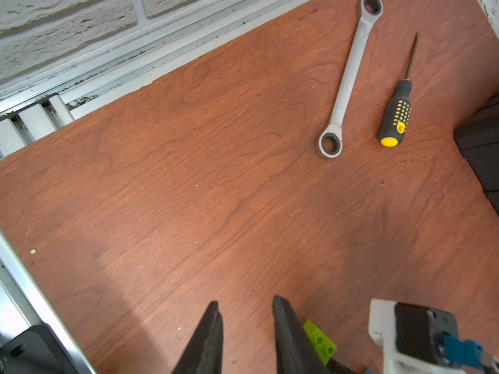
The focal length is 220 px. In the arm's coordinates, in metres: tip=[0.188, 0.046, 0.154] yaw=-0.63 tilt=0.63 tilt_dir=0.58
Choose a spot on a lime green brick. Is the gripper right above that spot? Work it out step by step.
Lime green brick: pixel (325, 346)
Spot straight below the gripper: (217, 244)
Offset right in the picture ≈ 0.116 m
Offset up in the picture ≈ -0.103 m
Picture right, in the arm's axes = (cos(yaw), sin(yaw)) = (cos(-0.63), sin(-0.63)) = (0.808, -0.589)
Picture up, in the arm's axes = (-sin(yaw), cos(yaw)) = (0.589, 0.808)
Move = offset right · picture right + offset up · picture up = 0.116 · (0.808, -0.589) + (-0.103) · (0.589, 0.808) = (0.033, -0.152) m
Target = tip + move = (0.188, 0.046) + (0.033, -0.152) = (0.221, -0.106) m
Length of the move = √(0.033² + (-0.152)²) = 0.156 m
Lined up (within 0.02 m)? 0.156 ≥ 0.02, so no
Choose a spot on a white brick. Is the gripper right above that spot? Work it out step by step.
White brick: pixel (20, 54)
Spot straight below the gripper: (217, 244)
Offset right in the picture ≈ -0.198 m
Offset up in the picture ≈ 0.181 m
Picture right, in the arm's axes = (cos(yaw), sin(yaw)) = (cos(-0.63), sin(-0.63)) = (0.808, -0.589)
Picture up, in the arm's axes = (-sin(yaw), cos(yaw)) = (0.589, 0.808)
Move = offset right · picture right + offset up · picture up = -0.198 · (0.808, -0.589) + 0.181 · (0.589, 0.808) = (-0.053, 0.263) m
Target = tip + move = (0.188, 0.046) + (-0.053, 0.263) = (0.135, 0.309) m
Length of the move = √((-0.053)² + 0.263²) = 0.268 m
Lined up (within 0.02 m)? 0.268 ≥ 0.02, so no
